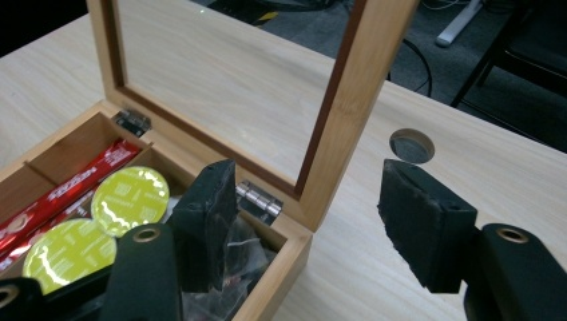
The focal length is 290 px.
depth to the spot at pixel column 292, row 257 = 18.5 centimetres
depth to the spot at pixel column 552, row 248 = 26.1 centimetres
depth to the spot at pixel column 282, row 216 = 20.2 centimetres
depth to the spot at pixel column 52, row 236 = 19.3 centimetres
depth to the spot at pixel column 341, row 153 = 15.8 centimetres
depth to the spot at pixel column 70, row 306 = 6.1 centimetres
